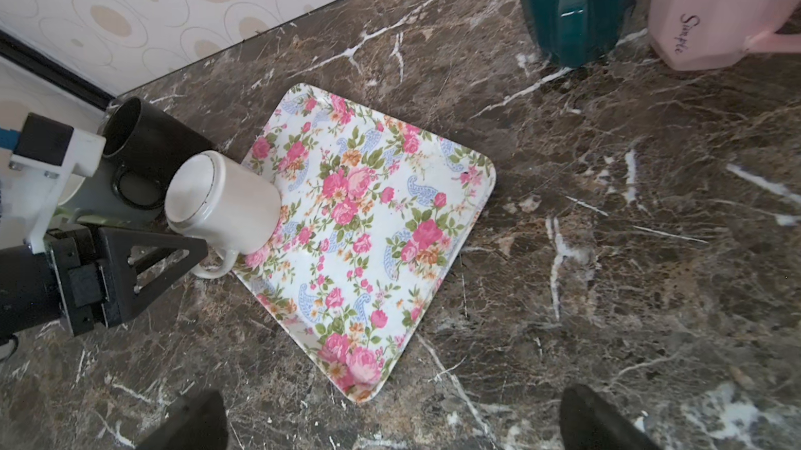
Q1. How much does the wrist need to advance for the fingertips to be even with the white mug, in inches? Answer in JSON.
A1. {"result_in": 9.1}

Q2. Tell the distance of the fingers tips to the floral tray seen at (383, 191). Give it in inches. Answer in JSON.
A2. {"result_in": 9.9}

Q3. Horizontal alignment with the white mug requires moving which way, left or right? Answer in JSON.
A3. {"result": "left"}

